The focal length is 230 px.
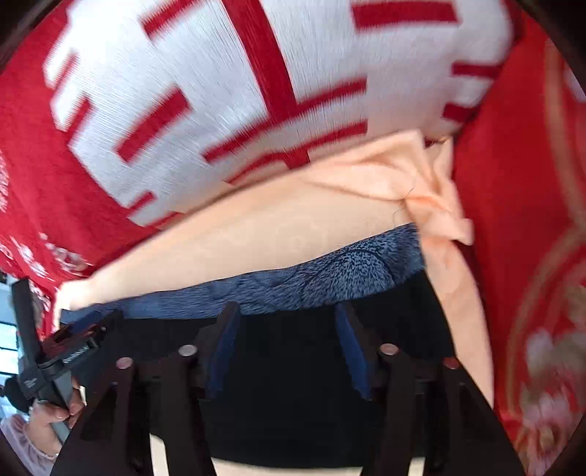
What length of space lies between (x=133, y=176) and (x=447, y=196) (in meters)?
0.250

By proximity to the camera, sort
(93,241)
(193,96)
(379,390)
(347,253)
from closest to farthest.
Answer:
(379,390) → (193,96) → (347,253) → (93,241)

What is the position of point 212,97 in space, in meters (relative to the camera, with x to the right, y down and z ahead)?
(-0.045, -0.088, 0.107)

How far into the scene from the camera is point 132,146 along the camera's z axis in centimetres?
12.0

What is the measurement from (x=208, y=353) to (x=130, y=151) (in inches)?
5.70

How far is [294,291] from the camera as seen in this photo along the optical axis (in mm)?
164

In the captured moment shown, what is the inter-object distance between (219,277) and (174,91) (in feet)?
0.514

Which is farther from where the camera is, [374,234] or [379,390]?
[374,234]

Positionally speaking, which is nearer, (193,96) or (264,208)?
(193,96)

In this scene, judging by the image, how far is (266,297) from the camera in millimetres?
171

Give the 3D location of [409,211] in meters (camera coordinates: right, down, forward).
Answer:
(0.094, -0.028, 0.155)

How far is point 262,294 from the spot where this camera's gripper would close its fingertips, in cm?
4.9

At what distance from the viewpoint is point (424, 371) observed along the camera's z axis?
0.064 meters

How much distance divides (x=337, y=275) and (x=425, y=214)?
3.25 inches

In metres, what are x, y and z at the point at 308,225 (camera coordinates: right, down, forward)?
(0.016, -0.018, 0.180)

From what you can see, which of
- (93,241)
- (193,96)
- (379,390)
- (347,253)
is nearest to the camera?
(379,390)

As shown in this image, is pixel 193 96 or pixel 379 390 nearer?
pixel 379 390

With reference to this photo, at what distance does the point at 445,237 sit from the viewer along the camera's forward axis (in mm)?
136

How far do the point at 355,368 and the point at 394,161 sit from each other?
0.151 meters

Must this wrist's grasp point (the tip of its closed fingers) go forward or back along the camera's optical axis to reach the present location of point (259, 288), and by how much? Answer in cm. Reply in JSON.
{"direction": "forward", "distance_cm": 4.6}

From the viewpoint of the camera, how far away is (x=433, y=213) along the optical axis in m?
0.143

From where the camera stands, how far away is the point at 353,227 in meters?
0.167

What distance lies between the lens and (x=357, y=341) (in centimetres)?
8.5

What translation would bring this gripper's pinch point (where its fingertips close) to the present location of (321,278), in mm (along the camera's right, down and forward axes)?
(23, -14, 30)

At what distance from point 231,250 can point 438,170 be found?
0.193m

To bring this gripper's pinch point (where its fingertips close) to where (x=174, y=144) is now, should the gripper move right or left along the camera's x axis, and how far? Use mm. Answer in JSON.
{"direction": "left", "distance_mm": 80}

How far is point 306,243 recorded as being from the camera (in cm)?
17.7
